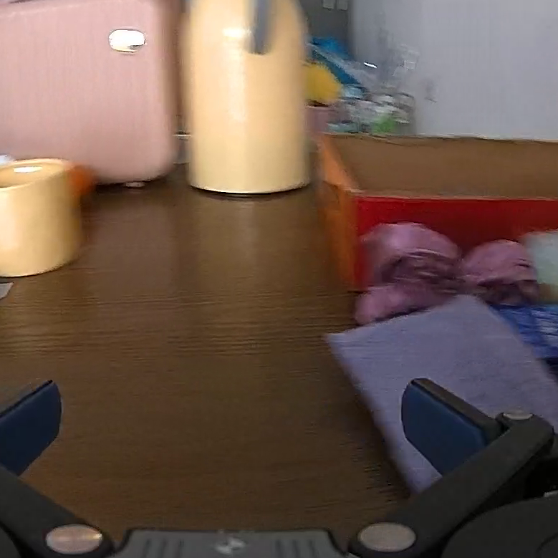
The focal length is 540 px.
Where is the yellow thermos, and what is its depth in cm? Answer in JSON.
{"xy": [244, 59], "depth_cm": 53.3}
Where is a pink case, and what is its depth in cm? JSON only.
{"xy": [51, 81], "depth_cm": 56.5}
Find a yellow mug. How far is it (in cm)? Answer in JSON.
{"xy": [15, 217], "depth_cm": 39.6}
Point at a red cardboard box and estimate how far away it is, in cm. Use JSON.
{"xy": [452, 203], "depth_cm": 33.7}
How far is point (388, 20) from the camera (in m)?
2.334
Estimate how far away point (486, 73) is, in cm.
151.0
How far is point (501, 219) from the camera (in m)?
0.340
